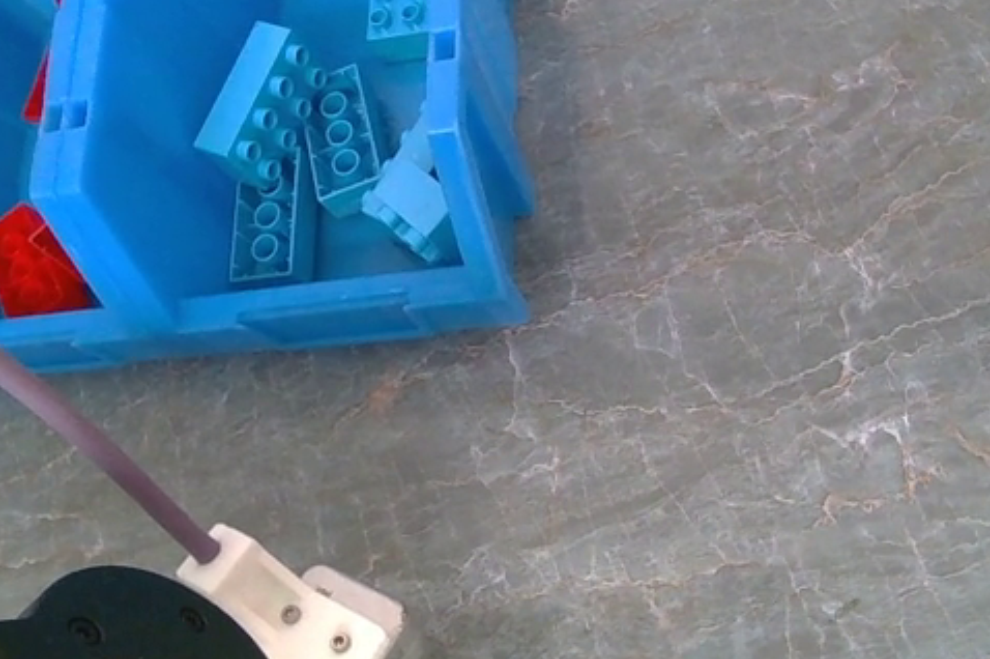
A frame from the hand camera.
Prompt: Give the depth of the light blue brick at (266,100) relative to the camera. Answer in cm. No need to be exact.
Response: 35

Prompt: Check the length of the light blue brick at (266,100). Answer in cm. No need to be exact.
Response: 6

